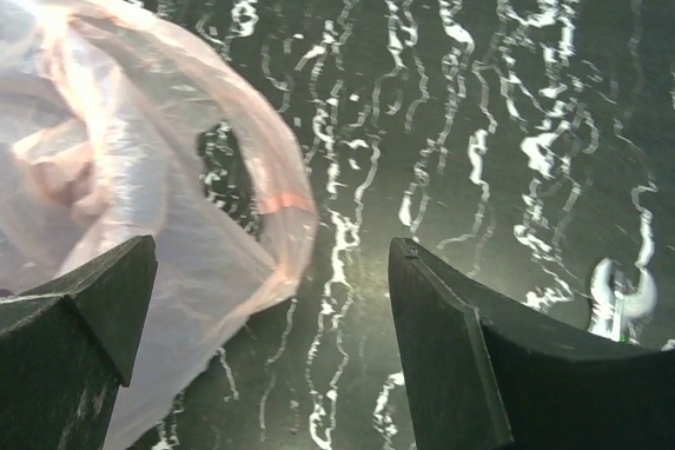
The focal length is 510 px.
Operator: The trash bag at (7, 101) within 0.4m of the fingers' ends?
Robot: Yes.
